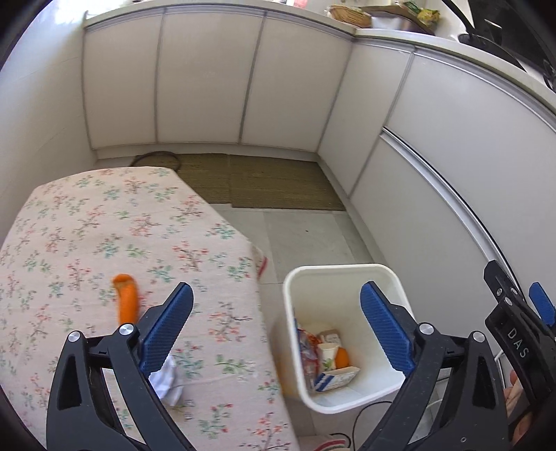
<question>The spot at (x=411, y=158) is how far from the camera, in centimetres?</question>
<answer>I'd estimate 50.8 cm.</answer>
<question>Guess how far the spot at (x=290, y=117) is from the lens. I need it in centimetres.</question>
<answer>I'd estimate 91.4 cm.</answer>
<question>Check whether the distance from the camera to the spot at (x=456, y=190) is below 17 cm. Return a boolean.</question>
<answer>false</answer>
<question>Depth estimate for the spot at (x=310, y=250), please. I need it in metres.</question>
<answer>0.723 m from the camera.</answer>
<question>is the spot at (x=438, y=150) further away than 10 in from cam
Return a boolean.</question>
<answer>true</answer>
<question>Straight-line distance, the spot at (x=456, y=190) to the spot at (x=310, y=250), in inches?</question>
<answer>roughly 19.7 in</answer>
